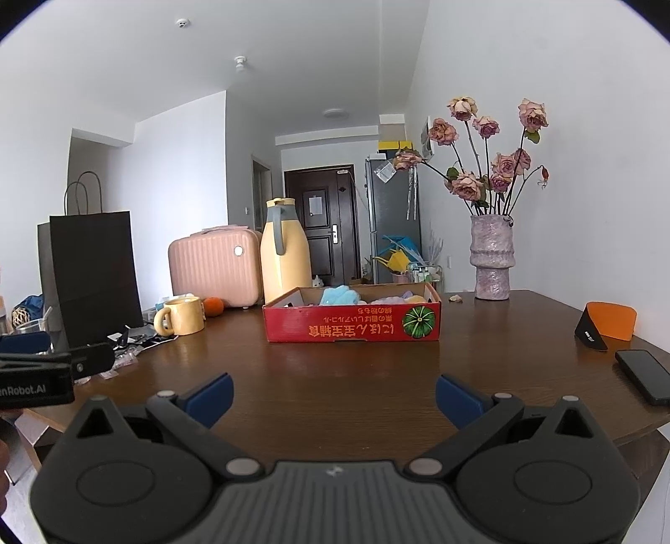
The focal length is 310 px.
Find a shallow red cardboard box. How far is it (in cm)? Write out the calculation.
Position in the image: (352, 324)
Edge pixels: (264, 315), (440, 311)
Size in pixels = √((440 − 264)² + (315 − 311)²) = 176 px
Real size ≈ 32.9 cm
Depth = focal length × real size ÷ size in pixels = 310 × 32.9 ÷ 176 = 57.9 cm
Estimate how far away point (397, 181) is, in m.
3.208
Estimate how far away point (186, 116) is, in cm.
278.0
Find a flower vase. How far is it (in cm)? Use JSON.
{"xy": [492, 262], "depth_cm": 77.9}
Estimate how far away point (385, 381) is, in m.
0.408
